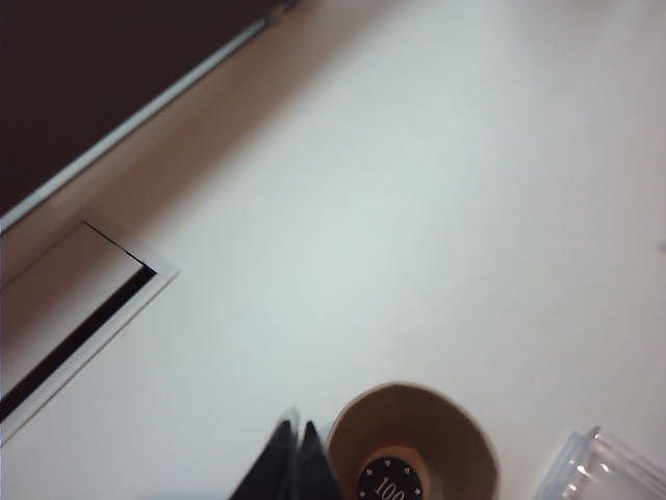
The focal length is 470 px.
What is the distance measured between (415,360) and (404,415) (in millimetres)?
81

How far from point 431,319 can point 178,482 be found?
0.198 metres

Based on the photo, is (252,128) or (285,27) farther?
(285,27)

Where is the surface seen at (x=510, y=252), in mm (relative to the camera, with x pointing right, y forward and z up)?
(133, 374, -1)

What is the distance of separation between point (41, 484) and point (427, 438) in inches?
9.52

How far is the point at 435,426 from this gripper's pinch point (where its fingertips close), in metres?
0.167

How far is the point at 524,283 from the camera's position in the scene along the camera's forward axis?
359mm

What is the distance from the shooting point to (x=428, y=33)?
0.539 meters

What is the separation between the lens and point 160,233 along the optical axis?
1.307 ft

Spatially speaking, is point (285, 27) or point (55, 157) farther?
point (285, 27)

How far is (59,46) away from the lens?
1.168ft

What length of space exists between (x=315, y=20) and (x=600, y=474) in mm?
528

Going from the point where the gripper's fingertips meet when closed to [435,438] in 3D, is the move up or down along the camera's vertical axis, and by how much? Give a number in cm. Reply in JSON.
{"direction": "down", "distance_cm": 6.1}

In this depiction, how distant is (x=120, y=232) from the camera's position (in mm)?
401

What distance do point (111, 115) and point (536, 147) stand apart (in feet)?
1.264

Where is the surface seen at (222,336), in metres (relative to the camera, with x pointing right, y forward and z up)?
(-0.087, 0.345, -0.062)

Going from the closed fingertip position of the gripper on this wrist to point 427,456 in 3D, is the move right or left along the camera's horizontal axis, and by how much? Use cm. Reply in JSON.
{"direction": "right", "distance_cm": 5.8}

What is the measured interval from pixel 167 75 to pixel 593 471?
1.545ft

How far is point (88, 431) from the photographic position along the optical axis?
0.312 metres

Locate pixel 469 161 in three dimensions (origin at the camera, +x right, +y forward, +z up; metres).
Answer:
(0.116, 0.429, 0.081)

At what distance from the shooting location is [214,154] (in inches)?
17.60

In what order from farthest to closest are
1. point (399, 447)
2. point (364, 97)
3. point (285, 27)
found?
point (285, 27) > point (364, 97) > point (399, 447)

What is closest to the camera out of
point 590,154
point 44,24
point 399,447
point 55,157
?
point 399,447

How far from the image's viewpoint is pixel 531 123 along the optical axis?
45.2 centimetres

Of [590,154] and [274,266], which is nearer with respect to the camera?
[274,266]

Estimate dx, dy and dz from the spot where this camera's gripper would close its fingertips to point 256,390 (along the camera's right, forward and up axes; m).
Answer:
(-0.049, 0.228, -0.057)

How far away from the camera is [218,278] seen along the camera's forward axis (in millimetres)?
372
